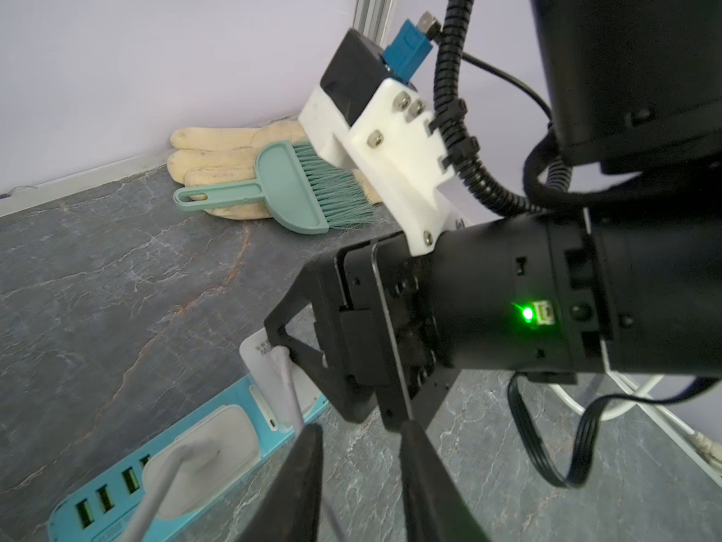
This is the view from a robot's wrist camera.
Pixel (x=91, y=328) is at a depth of 22.9 centimetres.
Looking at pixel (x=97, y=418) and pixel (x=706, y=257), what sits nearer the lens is pixel (x=706, y=257).
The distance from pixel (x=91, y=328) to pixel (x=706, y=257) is 33.0 centimetres.
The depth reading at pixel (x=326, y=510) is 21.0 centimetres.
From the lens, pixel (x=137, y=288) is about 25.2 centimetres away.
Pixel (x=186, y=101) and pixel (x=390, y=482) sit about 41.3 centimetres from each other.
